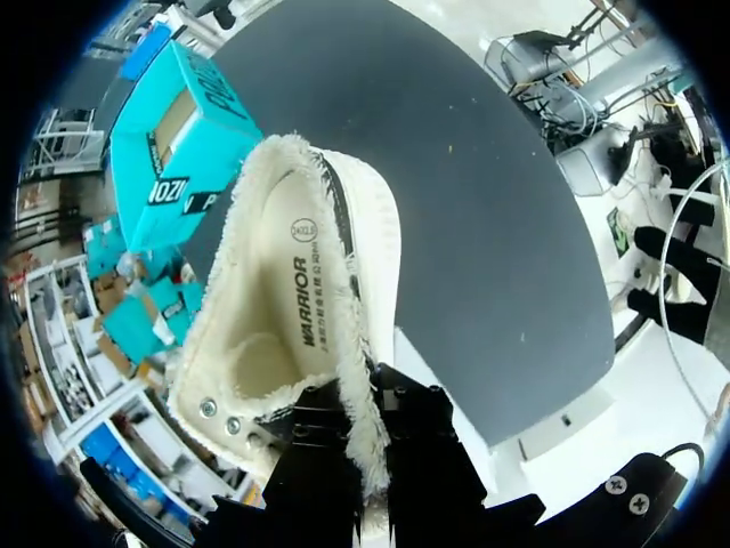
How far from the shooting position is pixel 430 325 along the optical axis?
14.22 inches

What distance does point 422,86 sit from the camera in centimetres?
27.5

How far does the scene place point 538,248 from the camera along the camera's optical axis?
1.000ft

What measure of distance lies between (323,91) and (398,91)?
12.3 cm

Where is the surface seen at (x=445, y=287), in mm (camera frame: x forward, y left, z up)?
(344, -108, -9)

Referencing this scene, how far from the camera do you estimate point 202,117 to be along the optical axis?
185mm

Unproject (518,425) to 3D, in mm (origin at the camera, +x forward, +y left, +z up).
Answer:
(380, -316, -311)

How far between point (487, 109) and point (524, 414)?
570 mm

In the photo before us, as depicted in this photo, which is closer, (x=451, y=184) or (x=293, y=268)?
(x=293, y=268)

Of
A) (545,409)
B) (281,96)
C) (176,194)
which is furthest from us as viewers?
(545,409)

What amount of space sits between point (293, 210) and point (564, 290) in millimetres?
416

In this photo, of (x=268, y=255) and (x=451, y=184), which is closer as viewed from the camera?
(x=268, y=255)

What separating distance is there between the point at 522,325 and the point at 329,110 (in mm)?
466

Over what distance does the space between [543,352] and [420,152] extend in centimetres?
39.3

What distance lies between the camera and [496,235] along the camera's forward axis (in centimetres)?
31.4

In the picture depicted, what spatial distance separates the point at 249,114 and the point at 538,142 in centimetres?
49.9

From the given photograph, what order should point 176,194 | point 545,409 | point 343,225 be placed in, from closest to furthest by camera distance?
point 343,225, point 176,194, point 545,409

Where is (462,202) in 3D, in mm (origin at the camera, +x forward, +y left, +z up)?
(312, -128, 110)

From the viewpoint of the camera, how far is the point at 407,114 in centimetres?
29.2

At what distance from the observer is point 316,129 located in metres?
0.317

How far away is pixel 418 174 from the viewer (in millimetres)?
313

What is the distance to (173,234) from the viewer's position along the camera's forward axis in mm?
335

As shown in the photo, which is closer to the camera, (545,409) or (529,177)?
(529,177)
